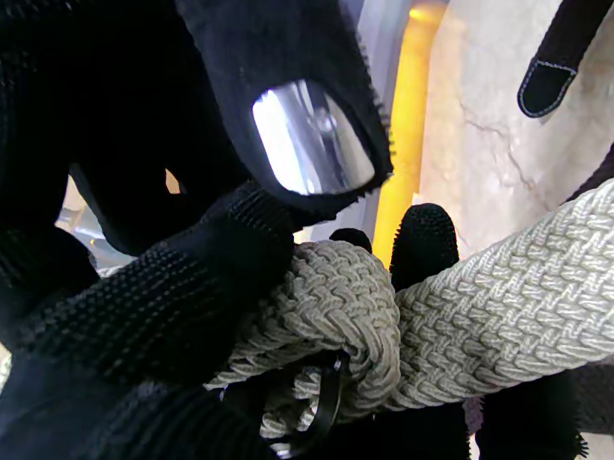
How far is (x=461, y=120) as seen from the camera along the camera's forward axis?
1.710 ft

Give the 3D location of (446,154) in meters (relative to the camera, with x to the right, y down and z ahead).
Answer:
(0.186, -0.099, 0.542)

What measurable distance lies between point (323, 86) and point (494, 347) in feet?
0.231

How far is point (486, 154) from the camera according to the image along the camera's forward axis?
0.409 meters

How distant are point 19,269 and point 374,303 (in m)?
0.072

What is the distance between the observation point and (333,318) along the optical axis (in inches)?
3.35

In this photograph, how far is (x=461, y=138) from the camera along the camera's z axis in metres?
0.502

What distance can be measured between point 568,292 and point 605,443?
0.519ft

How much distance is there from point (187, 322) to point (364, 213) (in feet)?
1.747

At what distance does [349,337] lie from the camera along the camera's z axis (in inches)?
3.37

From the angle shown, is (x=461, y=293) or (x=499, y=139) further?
(x=499, y=139)

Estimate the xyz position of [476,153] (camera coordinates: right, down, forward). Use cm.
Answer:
(18.3, -8.2, 43.9)

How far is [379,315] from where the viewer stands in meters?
0.088

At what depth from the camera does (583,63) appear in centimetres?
27.8

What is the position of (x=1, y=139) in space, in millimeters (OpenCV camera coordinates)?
(-60, -18, 84)

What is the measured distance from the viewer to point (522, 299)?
0.283ft

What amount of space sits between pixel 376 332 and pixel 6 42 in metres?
0.094

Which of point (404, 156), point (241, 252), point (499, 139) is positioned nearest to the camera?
point (241, 252)

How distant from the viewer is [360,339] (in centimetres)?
8.6

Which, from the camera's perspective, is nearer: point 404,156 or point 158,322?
point 158,322

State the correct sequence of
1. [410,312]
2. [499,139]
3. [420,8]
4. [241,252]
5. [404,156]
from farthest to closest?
[420,8] > [404,156] > [499,139] > [410,312] > [241,252]

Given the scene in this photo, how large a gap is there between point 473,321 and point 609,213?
0.115 feet

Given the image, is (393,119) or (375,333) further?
(393,119)
